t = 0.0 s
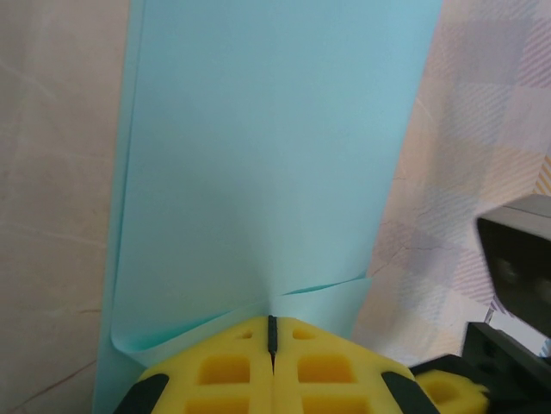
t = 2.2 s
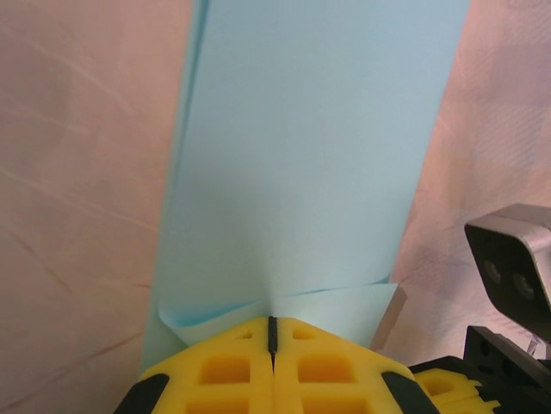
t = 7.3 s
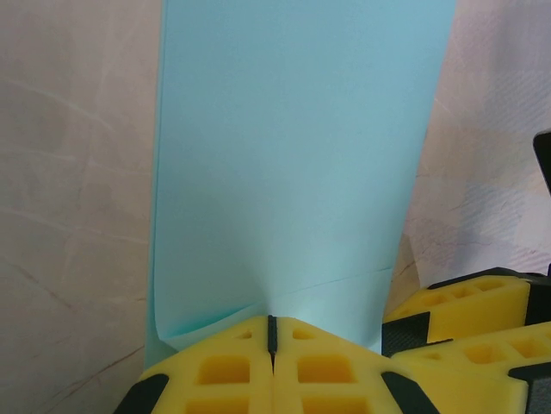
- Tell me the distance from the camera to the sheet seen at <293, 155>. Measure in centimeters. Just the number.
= 8.5
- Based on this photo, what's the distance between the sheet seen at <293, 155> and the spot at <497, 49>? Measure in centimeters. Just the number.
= 12.6
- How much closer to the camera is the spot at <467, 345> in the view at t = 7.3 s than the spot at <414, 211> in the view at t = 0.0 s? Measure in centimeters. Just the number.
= 4.3
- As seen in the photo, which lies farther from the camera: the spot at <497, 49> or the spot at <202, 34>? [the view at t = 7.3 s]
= spot at <497, 49>
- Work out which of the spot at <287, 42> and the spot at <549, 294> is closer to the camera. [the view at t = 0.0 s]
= spot at <287, 42>
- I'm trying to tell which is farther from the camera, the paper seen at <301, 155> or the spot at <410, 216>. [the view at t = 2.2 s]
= spot at <410, 216>
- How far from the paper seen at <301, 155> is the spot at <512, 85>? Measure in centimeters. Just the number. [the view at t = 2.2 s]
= 14.8
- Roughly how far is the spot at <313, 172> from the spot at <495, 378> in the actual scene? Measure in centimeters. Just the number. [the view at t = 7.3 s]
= 7.4
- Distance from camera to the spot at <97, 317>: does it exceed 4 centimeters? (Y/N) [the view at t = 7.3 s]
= Y
